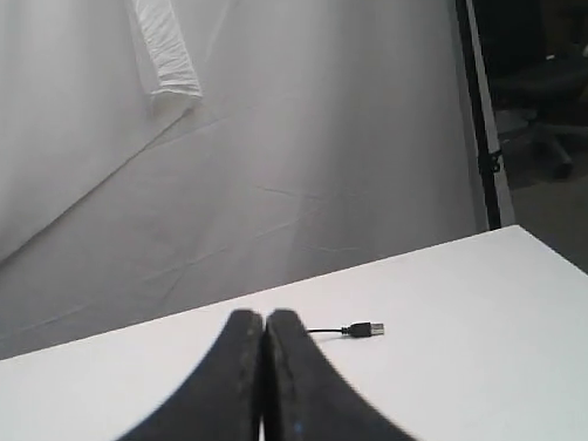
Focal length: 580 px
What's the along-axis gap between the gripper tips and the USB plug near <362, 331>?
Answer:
13.8 in
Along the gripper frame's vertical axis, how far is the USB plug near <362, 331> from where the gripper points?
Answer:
down 8.0 in
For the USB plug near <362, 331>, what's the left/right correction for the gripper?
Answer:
right 3.9 in
